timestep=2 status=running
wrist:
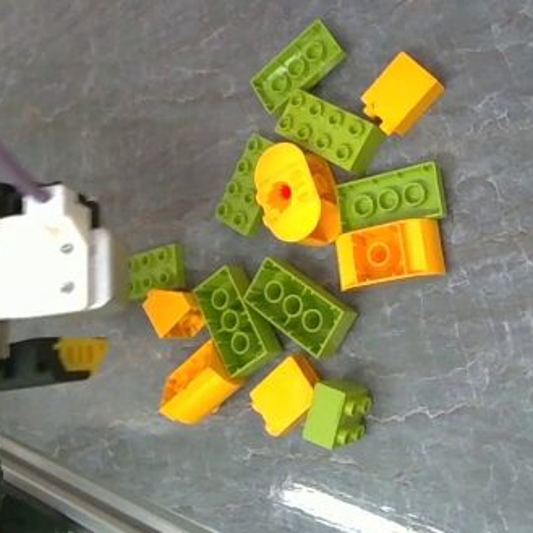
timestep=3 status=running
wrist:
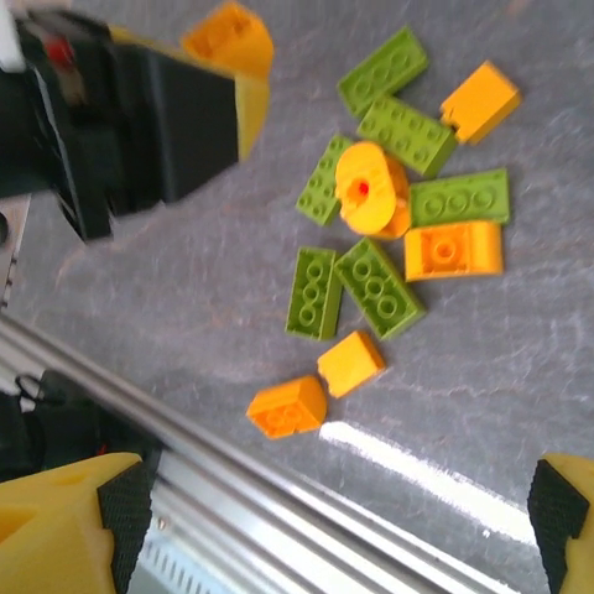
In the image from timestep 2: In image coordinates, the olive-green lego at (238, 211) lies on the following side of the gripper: left.
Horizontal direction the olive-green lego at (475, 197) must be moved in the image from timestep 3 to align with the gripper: left.
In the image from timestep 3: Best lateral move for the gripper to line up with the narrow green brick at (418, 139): right.
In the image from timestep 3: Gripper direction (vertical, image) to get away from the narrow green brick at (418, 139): down.
